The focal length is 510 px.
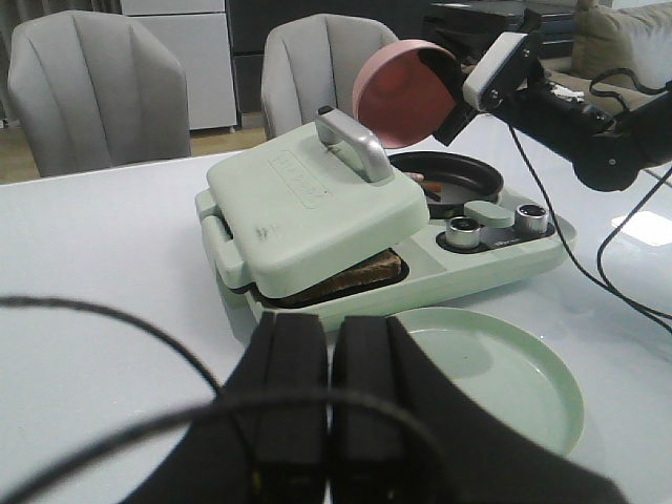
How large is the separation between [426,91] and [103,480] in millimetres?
496

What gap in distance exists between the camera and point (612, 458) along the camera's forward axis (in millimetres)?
370

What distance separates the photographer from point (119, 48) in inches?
61.92

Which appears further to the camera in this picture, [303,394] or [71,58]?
[71,58]

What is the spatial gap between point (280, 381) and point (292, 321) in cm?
2.5

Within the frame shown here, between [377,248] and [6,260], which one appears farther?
[6,260]

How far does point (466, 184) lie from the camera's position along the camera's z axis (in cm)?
65.3

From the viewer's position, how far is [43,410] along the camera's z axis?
414 mm

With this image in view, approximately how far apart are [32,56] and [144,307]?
1237mm

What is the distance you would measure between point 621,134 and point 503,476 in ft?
1.56

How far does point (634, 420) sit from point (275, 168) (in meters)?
0.39

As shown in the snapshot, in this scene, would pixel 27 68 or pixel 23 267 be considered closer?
pixel 23 267

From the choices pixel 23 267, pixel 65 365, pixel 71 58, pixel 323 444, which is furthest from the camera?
pixel 71 58

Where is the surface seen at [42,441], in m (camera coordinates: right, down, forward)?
(-0.220, 0.159, 0.387)

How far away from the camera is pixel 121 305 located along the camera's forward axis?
1.757 ft

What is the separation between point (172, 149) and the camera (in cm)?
169.0

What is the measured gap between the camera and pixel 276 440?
0.236 feet

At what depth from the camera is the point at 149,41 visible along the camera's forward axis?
1.59 m

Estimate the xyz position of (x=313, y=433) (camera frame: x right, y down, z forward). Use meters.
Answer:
(-0.003, 0.029, 0.073)

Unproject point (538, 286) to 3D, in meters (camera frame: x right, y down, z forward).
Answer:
(0.216, 0.062, 0.556)

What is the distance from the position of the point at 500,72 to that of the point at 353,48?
1039mm

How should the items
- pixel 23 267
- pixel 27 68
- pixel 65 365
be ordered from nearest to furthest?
pixel 65 365 → pixel 23 267 → pixel 27 68

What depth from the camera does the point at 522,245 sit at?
1.682 ft
